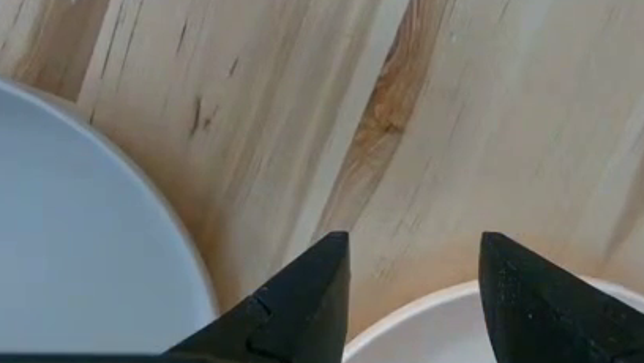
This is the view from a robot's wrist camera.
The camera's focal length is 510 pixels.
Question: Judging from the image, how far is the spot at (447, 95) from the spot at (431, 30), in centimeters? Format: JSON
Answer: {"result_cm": 2.2}

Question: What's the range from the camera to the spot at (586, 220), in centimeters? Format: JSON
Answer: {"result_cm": 17.9}

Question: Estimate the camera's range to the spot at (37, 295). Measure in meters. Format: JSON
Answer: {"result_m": 0.187}

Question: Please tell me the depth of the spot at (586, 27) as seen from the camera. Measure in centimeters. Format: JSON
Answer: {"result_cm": 16.4}

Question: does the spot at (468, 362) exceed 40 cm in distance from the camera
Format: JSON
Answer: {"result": false}

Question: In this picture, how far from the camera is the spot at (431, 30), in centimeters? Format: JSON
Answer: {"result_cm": 16.6}

